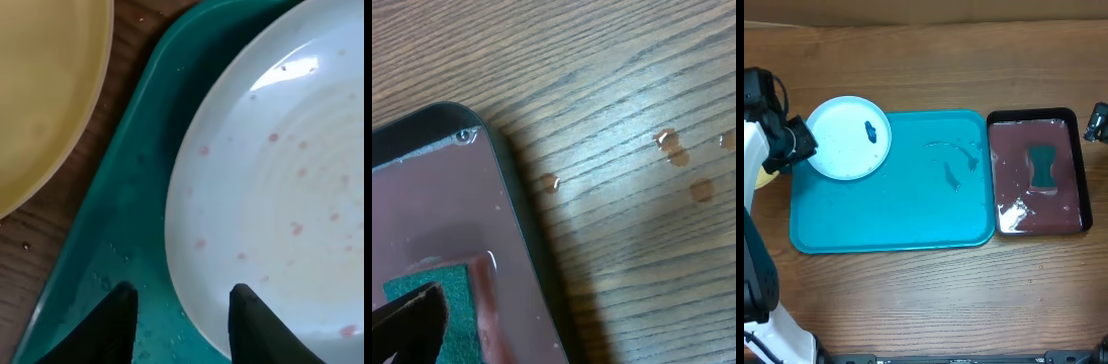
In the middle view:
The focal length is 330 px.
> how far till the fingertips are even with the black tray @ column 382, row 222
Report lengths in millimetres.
110 mm.
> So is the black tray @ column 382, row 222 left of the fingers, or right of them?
Left.
